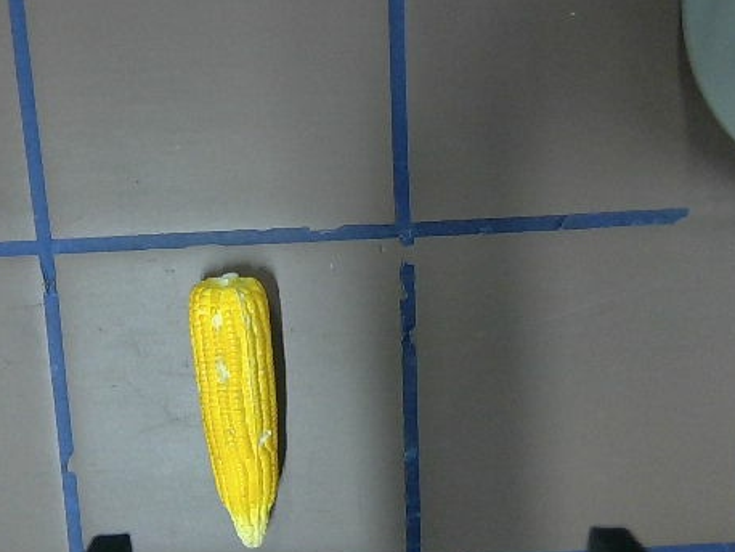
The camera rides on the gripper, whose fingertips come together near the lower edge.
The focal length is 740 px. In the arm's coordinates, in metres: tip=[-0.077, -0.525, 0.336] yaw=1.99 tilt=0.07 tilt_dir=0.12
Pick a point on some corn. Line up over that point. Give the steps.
Corn: pixel (230, 320)
Going straight down, the gripper lands at: (325, 281)
Offset right in the picture: about -0.058 m
Offset up in the picture: about -0.016 m
Picture right, in the arm's axes = (cos(yaw), sin(yaw)) = (cos(1.99), sin(1.99)) = (-0.407, 0.913)
Picture up, in the arm's axes = (-sin(yaw), cos(yaw)) = (-0.913, -0.407)
Move = offset right * picture right + offset up * picture up = -0.058 * (-0.407, 0.913) + (-0.016) * (-0.913, -0.407) = (0.038, -0.046) m
Target = tip + move = (-0.077, -0.525) + (0.038, -0.046) = (-0.039, -0.571) m
Length of the move = sqrt(0.038^2 + (-0.046)^2) = 0.060 m
Lined up before moving (within 0.02 m)? 0.060 >= 0.02, so no
